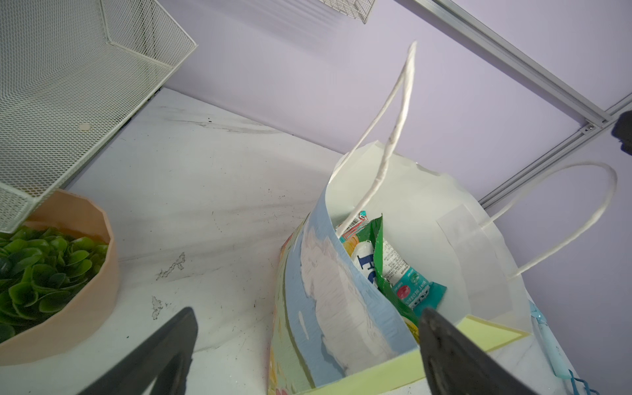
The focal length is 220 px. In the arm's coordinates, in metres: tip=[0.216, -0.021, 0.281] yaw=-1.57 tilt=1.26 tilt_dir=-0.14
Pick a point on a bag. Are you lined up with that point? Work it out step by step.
Bag: pixel (437, 220)
Spot straight below the gripper: (225, 387)
Offset right in the picture ≈ 0.205 m
Offset up in the picture ≈ 0.149 m
Picture right, in the arm's axes = (cos(yaw), sin(yaw)) = (cos(-1.57), sin(-1.57)) = (0.001, -1.000)
Picture up, in the arm's axes = (-sin(yaw), cos(yaw)) = (1.000, 0.001)
Move = offset right × picture right + offset up × picture up = 0.205 × (0.001, -1.000) + 0.149 × (1.000, 0.001) = (0.149, -0.205) m
Target = tip + move = (0.216, -0.021) + (0.149, -0.205) = (0.365, -0.226) m
Length of the move = √(0.149² + (-0.205)²) = 0.253 m
Lined up (within 0.02 m)? 0.253 ≥ 0.02, so no
